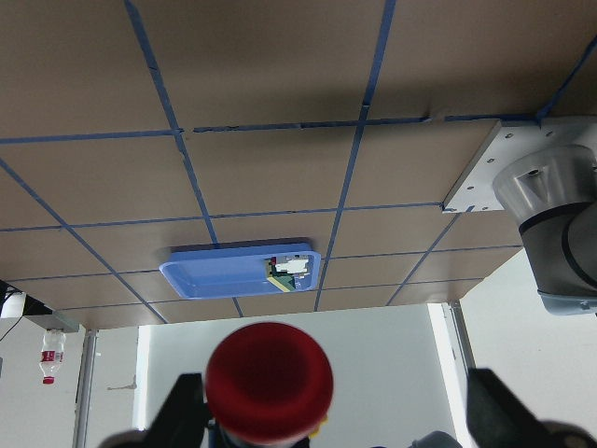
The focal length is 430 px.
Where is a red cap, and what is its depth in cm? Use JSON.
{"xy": [268, 373], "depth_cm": 13.4}
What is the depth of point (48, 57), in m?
0.429
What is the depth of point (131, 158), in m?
0.589
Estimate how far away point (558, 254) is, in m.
0.598
